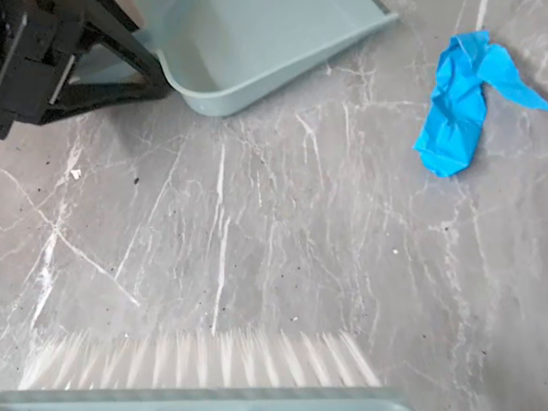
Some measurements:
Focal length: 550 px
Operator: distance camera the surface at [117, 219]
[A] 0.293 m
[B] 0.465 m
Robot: [A] 0.293 m
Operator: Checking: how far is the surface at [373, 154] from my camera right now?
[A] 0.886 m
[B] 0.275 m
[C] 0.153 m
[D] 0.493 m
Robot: [B] 0.275 m
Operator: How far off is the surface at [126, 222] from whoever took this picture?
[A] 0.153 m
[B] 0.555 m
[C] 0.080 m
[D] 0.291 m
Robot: [D] 0.291 m
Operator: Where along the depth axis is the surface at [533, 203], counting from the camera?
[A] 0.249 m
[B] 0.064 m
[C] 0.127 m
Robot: [A] 0.249 m
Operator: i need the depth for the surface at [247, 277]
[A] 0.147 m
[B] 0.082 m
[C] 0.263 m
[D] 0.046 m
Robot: [C] 0.263 m
